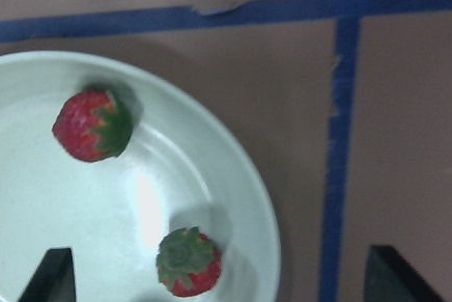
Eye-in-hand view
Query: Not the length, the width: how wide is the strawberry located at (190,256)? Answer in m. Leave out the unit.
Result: 0.031
